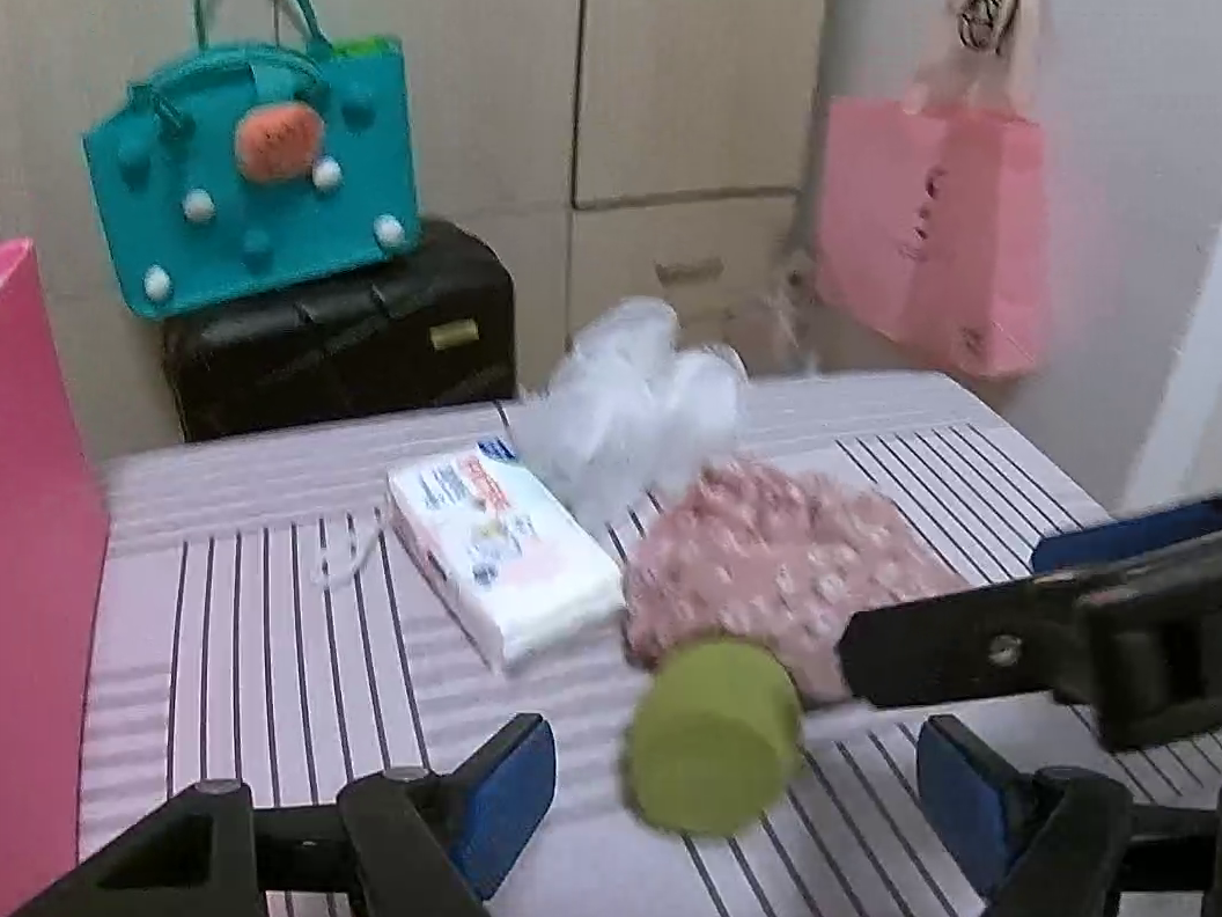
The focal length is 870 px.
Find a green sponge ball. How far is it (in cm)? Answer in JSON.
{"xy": [716, 732], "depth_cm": 18.7}
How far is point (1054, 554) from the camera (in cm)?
20.1
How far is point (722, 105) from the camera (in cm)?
103.8
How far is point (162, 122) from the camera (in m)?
0.550
